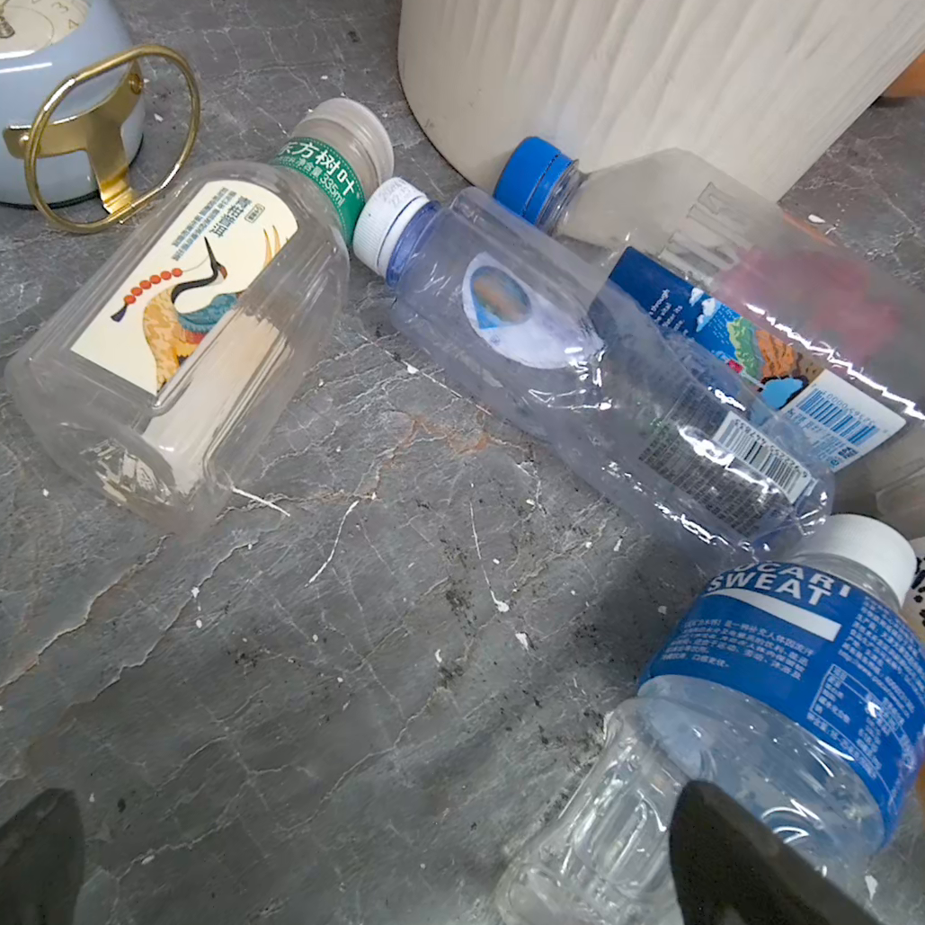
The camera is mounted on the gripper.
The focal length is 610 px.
1. If I tell the robot to shift its gripper rightward in the camera frame, will that help it reach the blue-capped bottle at pixel x=862, y=358?
[1] no [2] yes
[2]
2. From the camera's view, which side of the blue-capped bottle at pixel x=862, y=358 should you push, right or left, to slide it away from the blue-labelled bottle at pixel x=545, y=342?
[1] left [2] right
[1]
